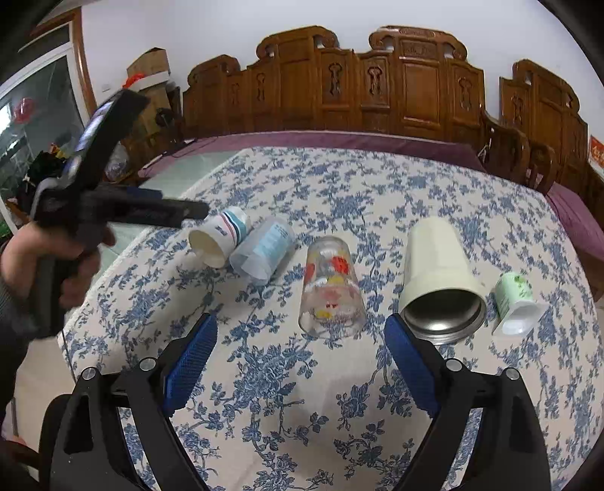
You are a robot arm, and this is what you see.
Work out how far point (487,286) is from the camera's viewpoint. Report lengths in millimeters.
That's 243 mm.
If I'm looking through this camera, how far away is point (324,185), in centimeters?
47.4 cm.
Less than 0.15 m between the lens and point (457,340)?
no
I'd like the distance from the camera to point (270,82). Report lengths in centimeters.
The camera is 115.5 cm from point (270,82).
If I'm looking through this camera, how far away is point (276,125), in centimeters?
I'd say 130.1 cm.
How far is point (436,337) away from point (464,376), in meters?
Looks like 0.174 m.
